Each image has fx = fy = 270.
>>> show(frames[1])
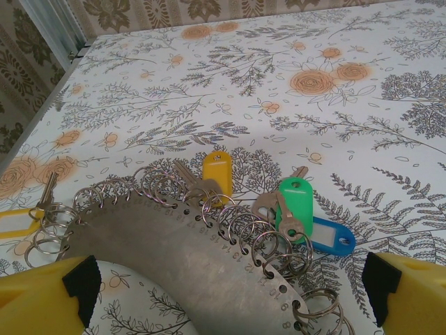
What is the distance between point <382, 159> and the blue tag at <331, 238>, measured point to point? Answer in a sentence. Taking depth into account, point <382, 159> and the blue tag at <331, 238> are 2.9 in apart.
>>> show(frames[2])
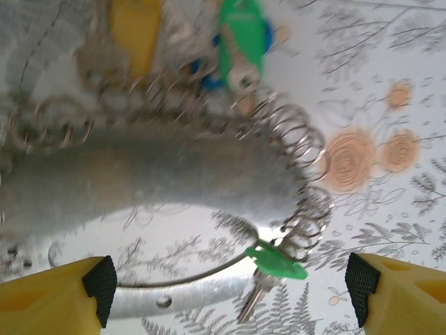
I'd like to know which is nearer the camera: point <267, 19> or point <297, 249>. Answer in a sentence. Of point <267, 19> and point <297, 249>, the camera is closer to point <267, 19>.
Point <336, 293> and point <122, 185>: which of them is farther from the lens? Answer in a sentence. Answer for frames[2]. Between point <336, 293> and point <122, 185>, the one lying at greater depth is point <336, 293>.
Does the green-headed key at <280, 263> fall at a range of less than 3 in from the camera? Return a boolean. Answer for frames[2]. false
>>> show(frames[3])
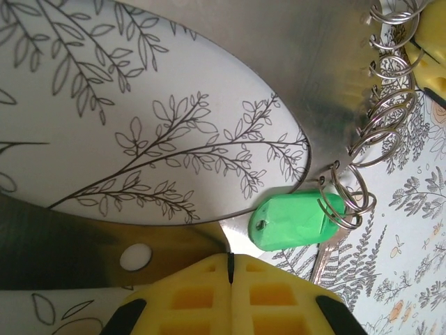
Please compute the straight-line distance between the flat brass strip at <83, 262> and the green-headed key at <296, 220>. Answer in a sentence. The direct distance between the flat brass strip at <83, 262> and the green-headed key at <296, 220> works out to 2.9 in.
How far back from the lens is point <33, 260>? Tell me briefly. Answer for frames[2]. Looking through the camera, point <33, 260> is about 5.5 in away.
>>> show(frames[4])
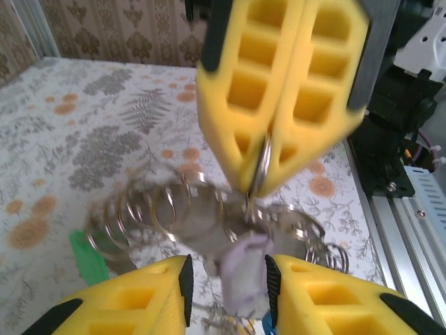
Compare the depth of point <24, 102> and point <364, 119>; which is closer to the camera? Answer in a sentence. Between point <24, 102> and point <364, 119>, the one closer to the camera is point <364, 119>.
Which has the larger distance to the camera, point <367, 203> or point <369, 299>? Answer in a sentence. Depth comparison of point <367, 203> and point <369, 299>: the farther is point <367, 203>.
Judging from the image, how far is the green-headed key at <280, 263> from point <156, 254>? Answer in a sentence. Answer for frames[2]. The estimated distance from point <156, 254> to the green-headed key at <280, 263> is 2.9 in.
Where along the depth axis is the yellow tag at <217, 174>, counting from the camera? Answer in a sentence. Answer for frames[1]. The yellow tag at <217, 174> is at a depth of 7.9 in.
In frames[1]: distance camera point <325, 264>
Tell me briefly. The photo places point <325, 264> at a depth of 6.0 in.
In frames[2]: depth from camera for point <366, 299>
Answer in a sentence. Seen from the camera, point <366, 299> lies at a depth of 3.2 in.
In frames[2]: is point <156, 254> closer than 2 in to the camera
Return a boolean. false
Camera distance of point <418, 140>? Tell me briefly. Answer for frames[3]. Point <418, 140> has a depth from the camera of 6.0 in.
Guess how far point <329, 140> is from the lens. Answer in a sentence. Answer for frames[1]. The distance between the camera and point <329, 140> comes out to 8.3 in.
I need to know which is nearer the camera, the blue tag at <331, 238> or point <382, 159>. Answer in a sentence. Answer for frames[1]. Weighing the blue tag at <331, 238> against point <382, 159> for camera distance, the nearer is the blue tag at <331, 238>.
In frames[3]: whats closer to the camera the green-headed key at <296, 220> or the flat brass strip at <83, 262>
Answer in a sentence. Of the green-headed key at <296, 220> and the flat brass strip at <83, 262>, nearest the camera position is the flat brass strip.
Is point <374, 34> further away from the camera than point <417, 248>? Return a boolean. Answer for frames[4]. false
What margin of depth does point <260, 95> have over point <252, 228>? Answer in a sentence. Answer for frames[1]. The camera's distance to point <260, 95> is greater than its distance to point <252, 228> by 3.3 in.
